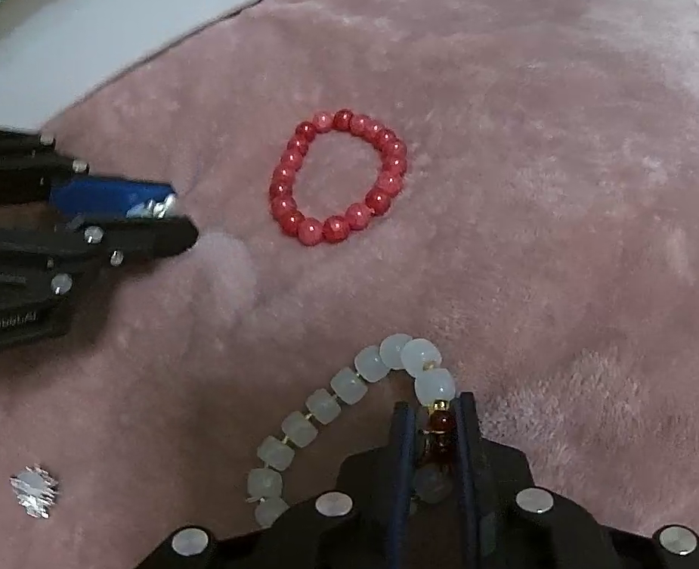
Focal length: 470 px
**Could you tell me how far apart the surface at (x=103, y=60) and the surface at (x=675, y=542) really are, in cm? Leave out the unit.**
32.5

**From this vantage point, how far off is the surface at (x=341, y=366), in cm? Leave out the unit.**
14.3

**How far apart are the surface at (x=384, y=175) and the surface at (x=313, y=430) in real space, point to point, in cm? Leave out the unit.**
9.9

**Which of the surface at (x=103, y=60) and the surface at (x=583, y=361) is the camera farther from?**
surface at (x=103, y=60)

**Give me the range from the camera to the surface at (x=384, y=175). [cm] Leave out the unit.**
17.7

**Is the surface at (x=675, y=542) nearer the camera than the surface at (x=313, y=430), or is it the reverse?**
surface at (x=675, y=542)

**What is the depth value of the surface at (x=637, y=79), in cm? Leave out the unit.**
15.5

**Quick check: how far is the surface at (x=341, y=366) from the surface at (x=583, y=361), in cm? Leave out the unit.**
7.2

